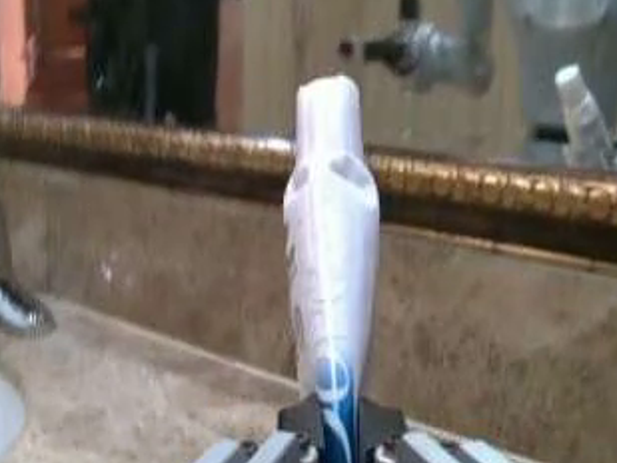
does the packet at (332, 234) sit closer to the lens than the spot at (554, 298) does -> yes
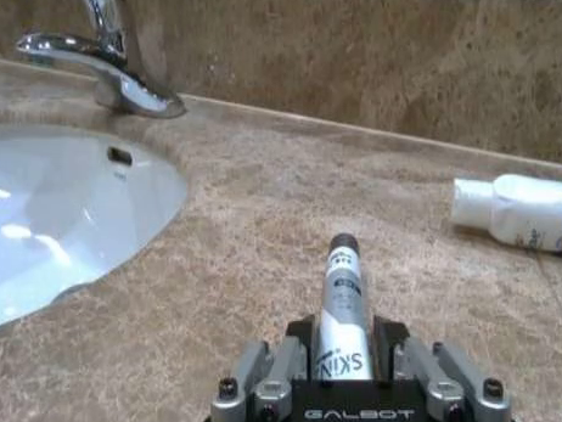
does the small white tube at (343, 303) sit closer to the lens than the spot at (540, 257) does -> yes
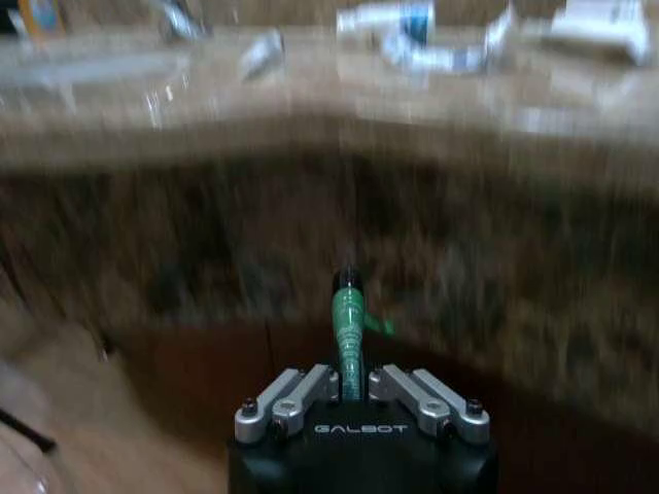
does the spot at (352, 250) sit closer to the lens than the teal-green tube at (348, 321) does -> no
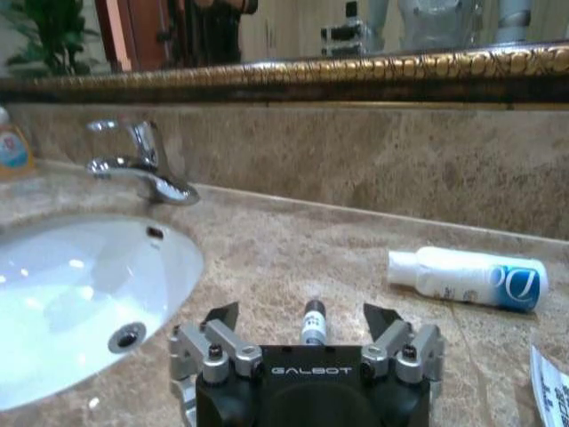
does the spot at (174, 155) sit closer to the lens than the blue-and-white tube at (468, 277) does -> no
